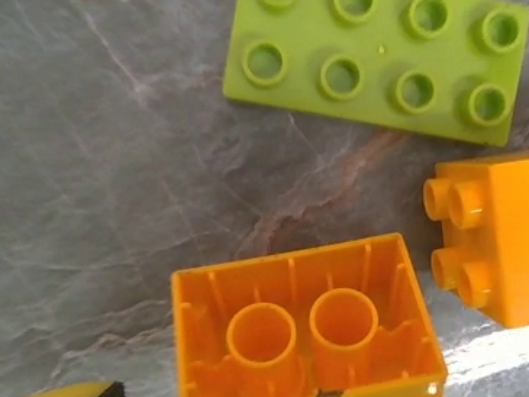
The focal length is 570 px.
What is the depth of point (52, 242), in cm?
12.5
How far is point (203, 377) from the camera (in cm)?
10.3
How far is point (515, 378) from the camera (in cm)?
14.2
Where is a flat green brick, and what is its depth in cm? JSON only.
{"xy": [374, 44], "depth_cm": 12.1}
